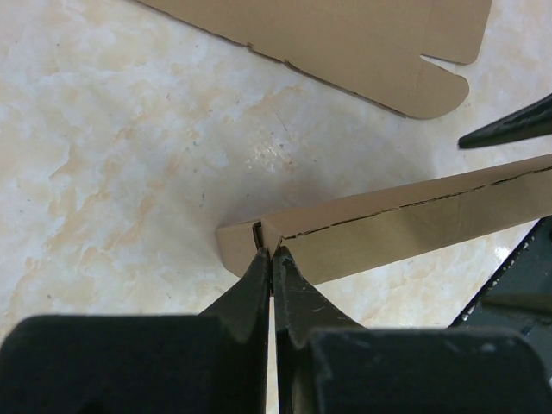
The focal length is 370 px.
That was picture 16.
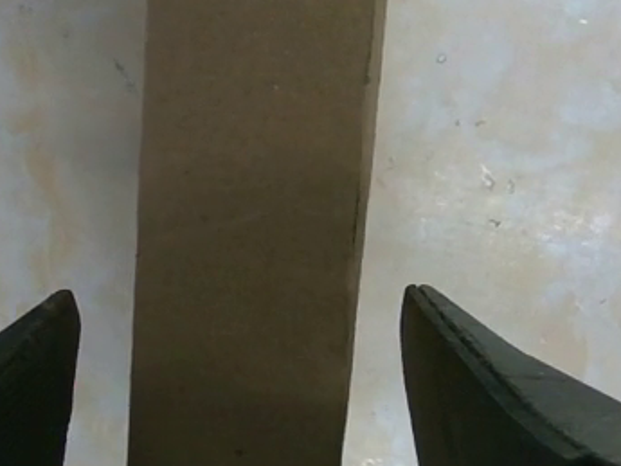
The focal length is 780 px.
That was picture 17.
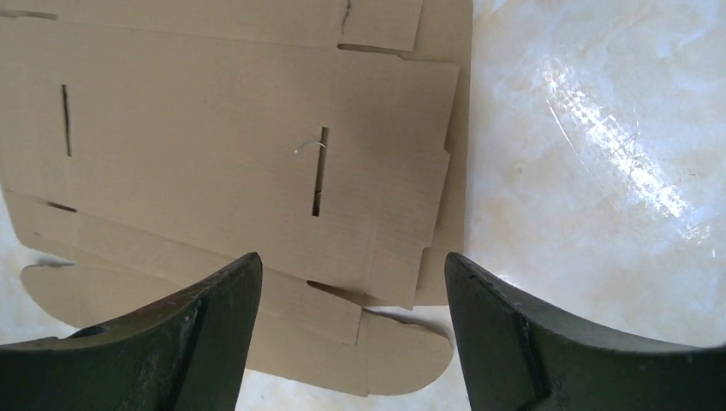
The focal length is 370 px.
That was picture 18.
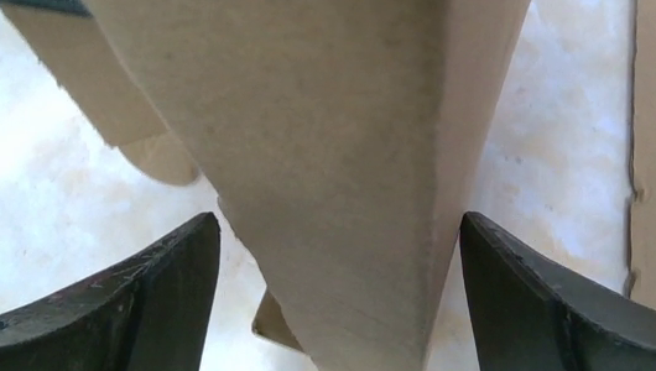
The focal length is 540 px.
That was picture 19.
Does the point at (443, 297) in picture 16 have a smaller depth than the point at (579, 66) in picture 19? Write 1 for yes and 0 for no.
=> 0
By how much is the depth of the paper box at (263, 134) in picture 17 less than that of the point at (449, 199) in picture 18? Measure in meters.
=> 0.094 metres.
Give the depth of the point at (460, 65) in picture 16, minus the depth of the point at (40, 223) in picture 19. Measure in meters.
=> 0.116 metres.
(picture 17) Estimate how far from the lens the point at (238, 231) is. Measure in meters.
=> 0.100 metres.
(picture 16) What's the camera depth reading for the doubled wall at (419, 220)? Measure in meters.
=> 0.170 metres.
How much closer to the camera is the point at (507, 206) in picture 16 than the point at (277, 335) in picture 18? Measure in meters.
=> 0.067 metres.
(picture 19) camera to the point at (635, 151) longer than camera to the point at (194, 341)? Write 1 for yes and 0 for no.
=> 1
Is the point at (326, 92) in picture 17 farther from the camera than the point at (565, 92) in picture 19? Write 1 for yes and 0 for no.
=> 0
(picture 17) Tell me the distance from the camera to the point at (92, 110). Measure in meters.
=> 0.239 metres.
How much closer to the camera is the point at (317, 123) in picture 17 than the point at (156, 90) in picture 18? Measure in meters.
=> 0.140 metres.
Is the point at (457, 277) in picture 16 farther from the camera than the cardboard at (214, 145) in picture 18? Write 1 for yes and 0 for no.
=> 1
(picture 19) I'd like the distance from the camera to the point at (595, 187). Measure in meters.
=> 0.208 metres.
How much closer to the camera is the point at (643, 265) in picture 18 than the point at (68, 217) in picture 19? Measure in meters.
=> 0.062 metres.
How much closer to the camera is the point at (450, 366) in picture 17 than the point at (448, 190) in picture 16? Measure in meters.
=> 0.062 metres.
